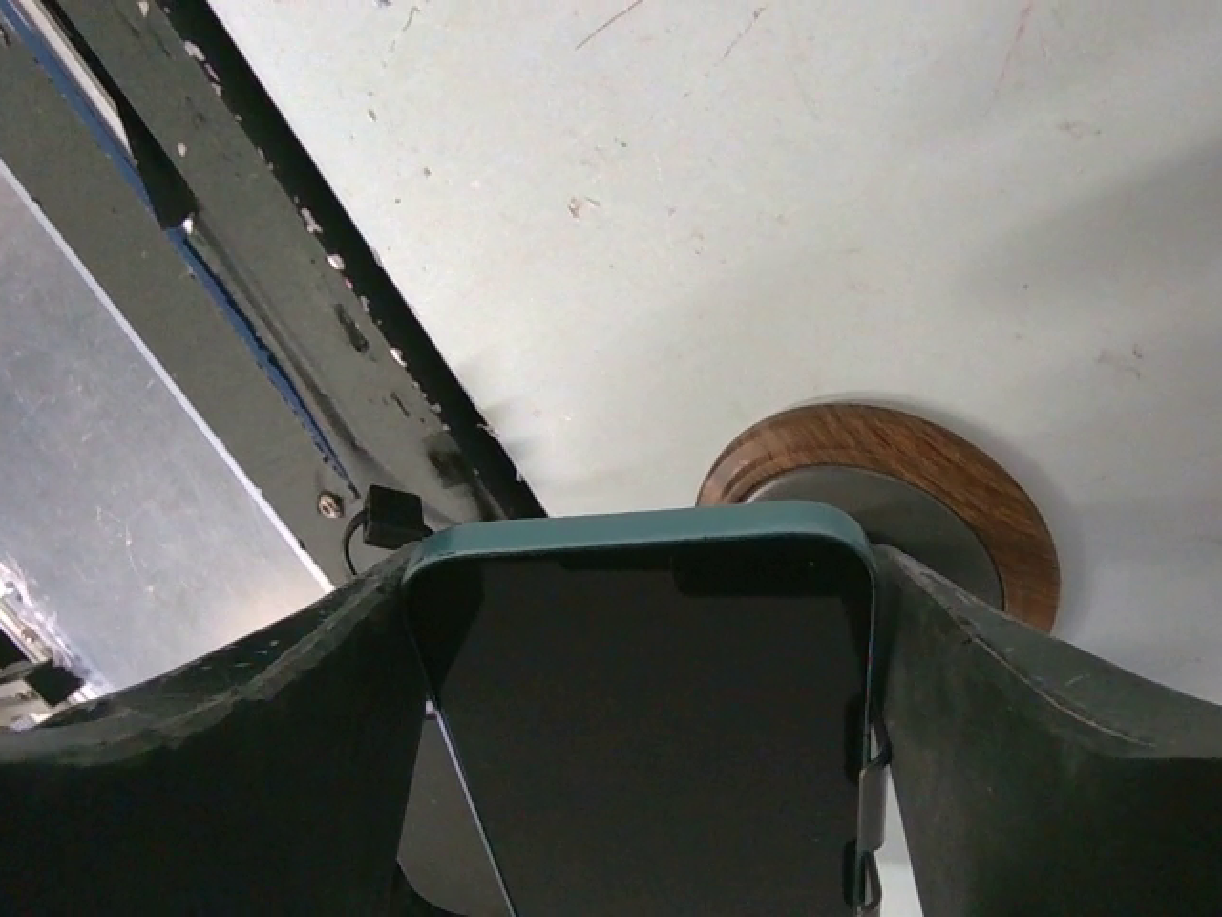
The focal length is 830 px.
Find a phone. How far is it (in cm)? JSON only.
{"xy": [644, 640], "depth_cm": 13.0}
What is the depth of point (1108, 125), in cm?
14.4
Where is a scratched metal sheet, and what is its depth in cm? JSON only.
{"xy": [25, 438], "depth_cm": 41.0}
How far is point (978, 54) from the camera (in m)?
0.15
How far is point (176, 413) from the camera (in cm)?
33.1
